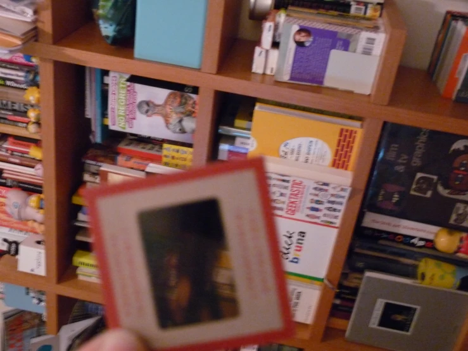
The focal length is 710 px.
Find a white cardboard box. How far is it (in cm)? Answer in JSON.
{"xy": [32, 255], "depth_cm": 158.9}
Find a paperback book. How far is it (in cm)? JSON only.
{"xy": [152, 107], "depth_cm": 142.7}
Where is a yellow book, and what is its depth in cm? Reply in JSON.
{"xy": [305, 136], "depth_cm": 136.8}
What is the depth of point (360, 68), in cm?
130.6
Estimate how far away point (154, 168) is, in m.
1.487
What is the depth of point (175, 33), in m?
1.308
